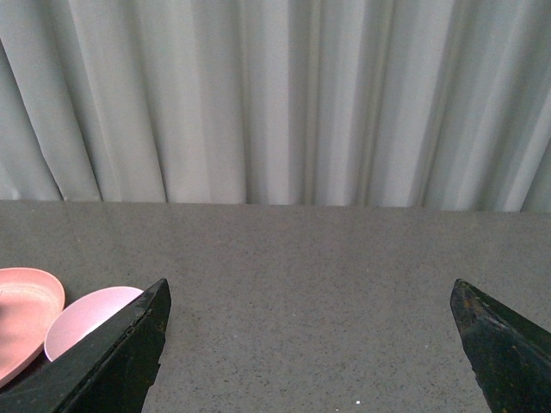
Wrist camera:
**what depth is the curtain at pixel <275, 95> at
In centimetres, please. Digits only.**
62.6

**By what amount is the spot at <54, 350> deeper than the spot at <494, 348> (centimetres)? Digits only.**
30.4

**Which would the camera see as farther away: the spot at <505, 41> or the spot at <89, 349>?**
spot at <505, 41>

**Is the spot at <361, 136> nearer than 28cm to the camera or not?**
no

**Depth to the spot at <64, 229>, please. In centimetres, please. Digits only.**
65.6

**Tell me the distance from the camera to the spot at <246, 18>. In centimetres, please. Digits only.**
57.4

